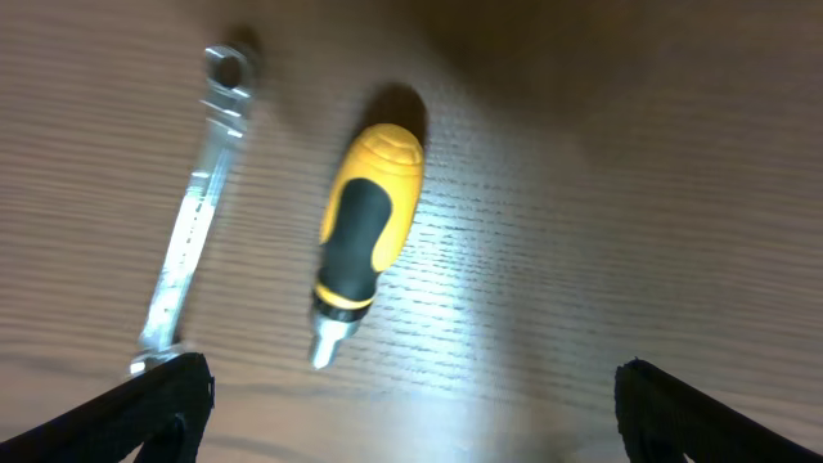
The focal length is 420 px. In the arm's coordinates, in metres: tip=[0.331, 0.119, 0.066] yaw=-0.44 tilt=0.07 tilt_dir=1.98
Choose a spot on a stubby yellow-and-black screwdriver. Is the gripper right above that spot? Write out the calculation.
Stubby yellow-and-black screwdriver: pixel (365, 219)
Going straight down, the gripper lands at: (423, 235)
Offset right in the picture ≈ -0.018 m
Offset up in the picture ≈ 0.018 m
Picture right, in the arm's axes = (cos(yaw), sin(yaw)) = (cos(-0.44), sin(-0.44)) = (0.905, -0.426)
Picture up, in the arm's axes = (-sin(yaw), cos(yaw)) = (0.426, 0.905)
Move = offset right × picture right + offset up × picture up = -0.018 × (0.905, -0.426) + 0.018 × (0.426, 0.905) = (-0.009, 0.024) m
New position = tip + move = (0.331, 0.119) + (-0.009, 0.024) = (0.322, 0.143) m
Distance to move = √((-0.009)² + 0.024²) = 0.026 m
Lined up (within 0.02 m)? 0.026 ≥ 0.02, so no
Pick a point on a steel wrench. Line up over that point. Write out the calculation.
Steel wrench: pixel (194, 219)
Going straight down, the gripper lands at: (423, 235)
Offset right in the picture ≈ -0.093 m
Offset up in the picture ≈ 0.005 m
Picture right, in the arm's axes = (cos(yaw), sin(yaw)) = (cos(-0.44), sin(-0.44)) = (0.905, -0.426)
Picture up, in the arm's axes = (-sin(yaw), cos(yaw)) = (0.426, 0.905)
Move = offset right × picture right + offset up × picture up = -0.093 × (0.905, -0.426) + 0.005 × (0.426, 0.905) = (-0.082, 0.044) m
New position = tip + move = (0.331, 0.119) + (-0.082, 0.044) = (0.249, 0.163) m
Distance to move = √((-0.082)² + 0.044²) = 0.093 m
Lined up to begin with (within 0.02 m)? 0.093 ≥ 0.02, so no
